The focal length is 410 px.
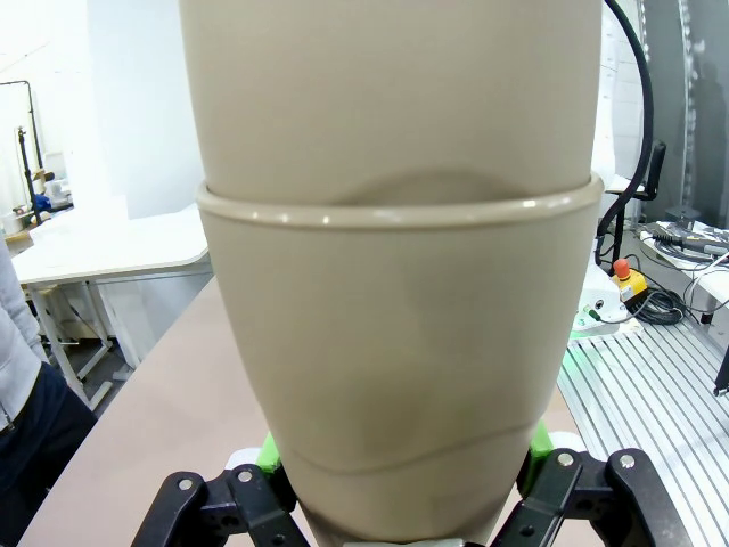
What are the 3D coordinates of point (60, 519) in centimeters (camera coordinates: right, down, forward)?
(-33.2, 25.7, 30.5)

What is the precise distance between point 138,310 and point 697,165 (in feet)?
13.014

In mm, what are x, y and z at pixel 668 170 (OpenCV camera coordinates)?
(2597, -965, 2800)

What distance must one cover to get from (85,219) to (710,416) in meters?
1.760

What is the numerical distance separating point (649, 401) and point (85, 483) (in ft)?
2.756

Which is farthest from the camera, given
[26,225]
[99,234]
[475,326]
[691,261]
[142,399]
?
[26,225]

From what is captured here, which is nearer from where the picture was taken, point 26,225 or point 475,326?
point 475,326

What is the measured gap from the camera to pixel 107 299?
76.68 inches

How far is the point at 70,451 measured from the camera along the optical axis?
1.799 ft

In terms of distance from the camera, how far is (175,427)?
45.2cm

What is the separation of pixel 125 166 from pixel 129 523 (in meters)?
1.911

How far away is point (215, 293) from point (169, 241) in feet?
1.808

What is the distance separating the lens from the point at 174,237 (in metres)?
1.253

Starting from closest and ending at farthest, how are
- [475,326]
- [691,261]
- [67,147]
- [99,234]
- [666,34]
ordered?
[475,326]
[691,261]
[99,234]
[67,147]
[666,34]

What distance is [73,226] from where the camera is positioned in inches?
44.64

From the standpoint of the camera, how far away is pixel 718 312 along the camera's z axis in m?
0.711

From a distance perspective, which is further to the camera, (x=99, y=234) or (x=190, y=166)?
(x=190, y=166)

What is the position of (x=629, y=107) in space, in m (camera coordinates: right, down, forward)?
(2.428, -1.613, 3.036)

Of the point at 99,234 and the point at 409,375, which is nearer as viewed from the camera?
the point at 409,375

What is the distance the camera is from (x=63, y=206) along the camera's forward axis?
85.22 inches

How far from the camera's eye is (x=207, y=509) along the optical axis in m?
0.084

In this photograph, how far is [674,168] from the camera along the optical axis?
270.0 cm

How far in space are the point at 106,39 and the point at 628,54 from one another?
399.8cm
